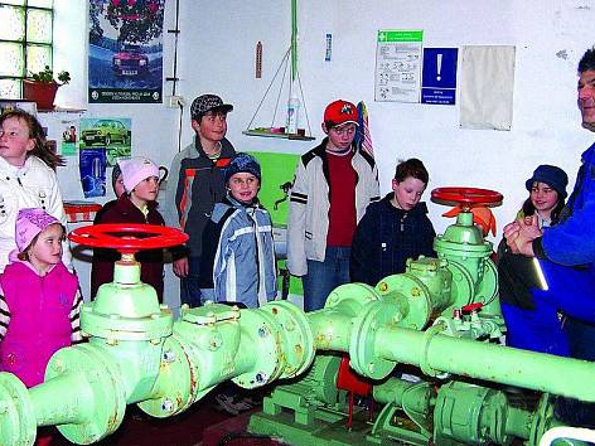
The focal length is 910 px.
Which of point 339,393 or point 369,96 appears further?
point 369,96

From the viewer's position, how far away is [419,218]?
5.29m

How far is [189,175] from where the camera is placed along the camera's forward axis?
5.44 m

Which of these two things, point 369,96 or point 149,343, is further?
point 369,96

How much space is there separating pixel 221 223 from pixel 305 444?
1357 millimetres

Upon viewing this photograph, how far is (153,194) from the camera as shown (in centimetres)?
490

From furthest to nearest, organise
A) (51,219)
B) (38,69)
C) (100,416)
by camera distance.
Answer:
(38,69), (51,219), (100,416)

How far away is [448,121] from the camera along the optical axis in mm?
5721

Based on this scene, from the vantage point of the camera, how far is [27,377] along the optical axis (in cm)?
370

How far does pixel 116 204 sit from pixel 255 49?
7.41ft

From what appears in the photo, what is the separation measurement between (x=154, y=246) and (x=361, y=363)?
541 mm

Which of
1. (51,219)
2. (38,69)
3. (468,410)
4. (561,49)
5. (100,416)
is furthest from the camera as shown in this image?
(38,69)

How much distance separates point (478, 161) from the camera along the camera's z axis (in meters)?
5.62

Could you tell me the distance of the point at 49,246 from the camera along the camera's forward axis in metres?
3.78

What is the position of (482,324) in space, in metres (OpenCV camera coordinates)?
(0.47, 0.26, 2.30)

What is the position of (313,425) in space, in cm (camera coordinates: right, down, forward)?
(6, 79, 357)

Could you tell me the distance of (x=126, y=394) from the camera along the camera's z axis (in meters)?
1.47

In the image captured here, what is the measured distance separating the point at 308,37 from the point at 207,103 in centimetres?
120

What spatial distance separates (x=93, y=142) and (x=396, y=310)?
4.71 metres

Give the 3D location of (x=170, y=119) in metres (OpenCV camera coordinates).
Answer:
(-0.97, -0.80, 6.98)

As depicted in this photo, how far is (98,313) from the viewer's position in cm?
151

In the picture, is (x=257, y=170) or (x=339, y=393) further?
(x=257, y=170)

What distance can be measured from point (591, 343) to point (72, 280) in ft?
7.48
